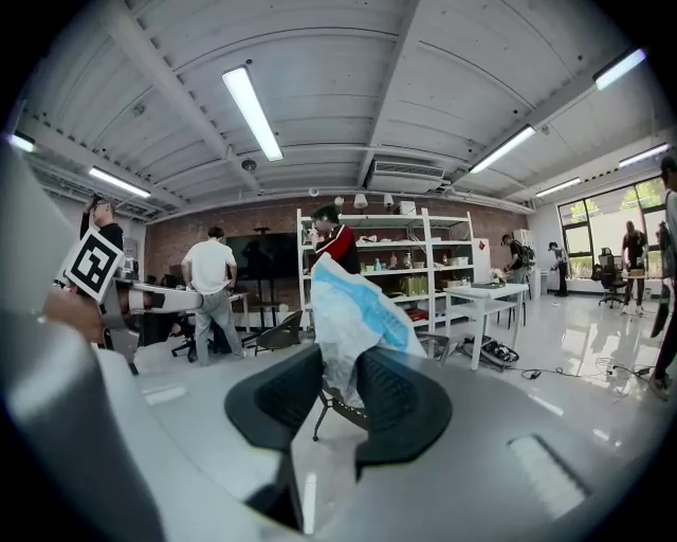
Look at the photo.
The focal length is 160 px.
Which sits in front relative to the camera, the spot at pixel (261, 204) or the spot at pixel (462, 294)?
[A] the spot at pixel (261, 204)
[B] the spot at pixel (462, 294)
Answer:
[B]
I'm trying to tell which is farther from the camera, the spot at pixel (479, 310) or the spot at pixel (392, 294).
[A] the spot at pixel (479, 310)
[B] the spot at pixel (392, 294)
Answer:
[B]
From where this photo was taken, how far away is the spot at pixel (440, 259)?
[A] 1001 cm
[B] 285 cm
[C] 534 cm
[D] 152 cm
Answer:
[B]
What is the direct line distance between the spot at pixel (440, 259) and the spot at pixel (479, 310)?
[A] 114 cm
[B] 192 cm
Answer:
[B]
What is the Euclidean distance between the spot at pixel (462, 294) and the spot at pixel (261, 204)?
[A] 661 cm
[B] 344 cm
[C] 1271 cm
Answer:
[B]
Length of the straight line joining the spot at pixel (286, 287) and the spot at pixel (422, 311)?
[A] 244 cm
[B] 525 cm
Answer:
[A]
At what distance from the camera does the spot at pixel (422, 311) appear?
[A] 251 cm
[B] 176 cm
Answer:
[A]
